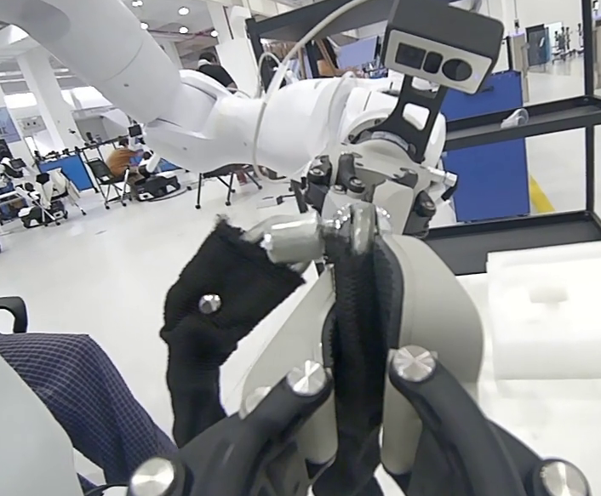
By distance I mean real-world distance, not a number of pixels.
Pixel (66, 269) and pixel (450, 233) sit about 324.6 centimetres from each other.
Looking at pixel (450, 233) and pixel (433, 426), the camera sits closer to pixel (433, 426).
Of the two, pixel (79, 293) and pixel (538, 291), the one nearest the camera is pixel (538, 291).
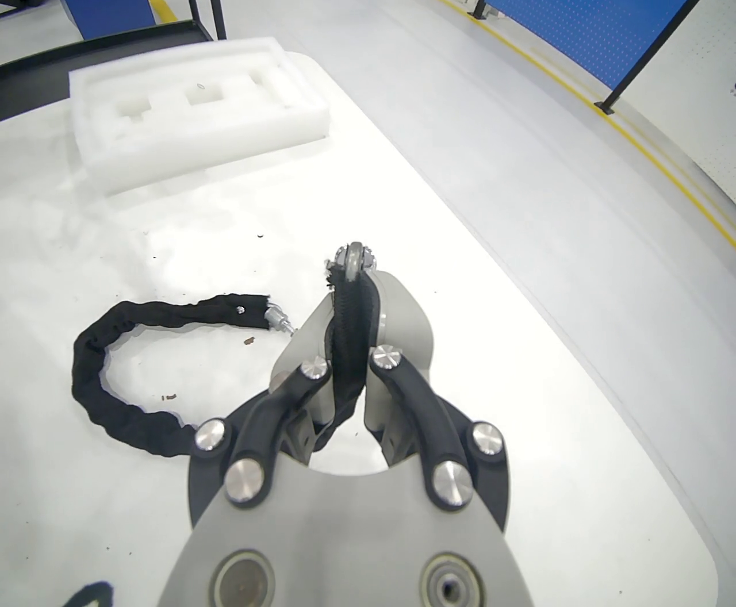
Pixel (80, 457) and pixel (522, 491) sit about 39.2 centimetres from each other.
Looking at pixel (417, 54) and pixel (80, 457), the camera sits closer to pixel (80, 457).
Of the two, pixel (365, 202) and pixel (413, 100), the one nearest the camera is pixel (365, 202).
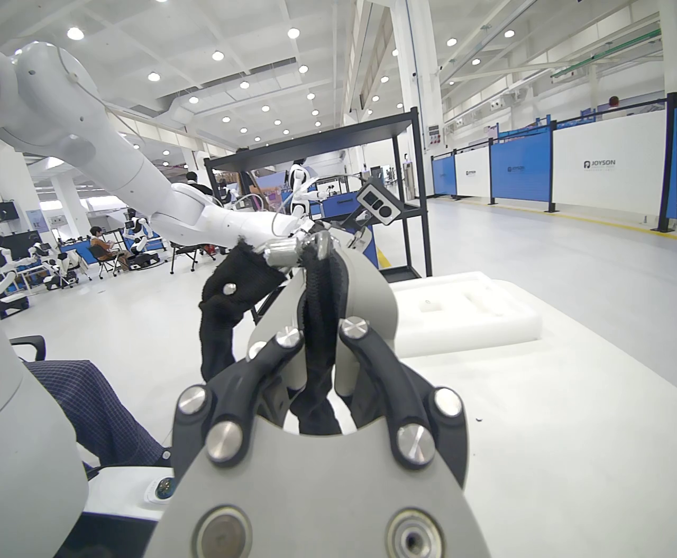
Pixel (147, 64) and pixel (192, 290) sit about 382.0 centimetres from each other.
Looking at pixel (211, 5) and pixel (387, 26), the camera sits closer to pixel (211, 5).
Of the two, pixel (147, 64) and pixel (555, 319), the one nearest the camera is pixel (555, 319).
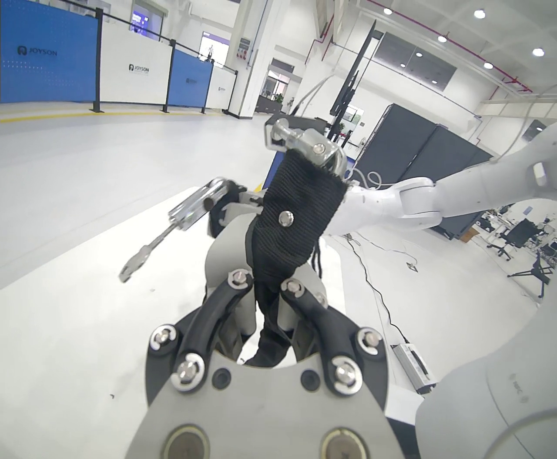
Pixel (127, 309) and pixel (180, 88) sit about 454.9 centimetres from each other.
Looking at pixel (177, 16) and pixel (220, 274), the camera sits closer to pixel (220, 274).
Of the two, pixel (137, 51) and pixel (180, 88), the one nearest the camera is pixel (137, 51).
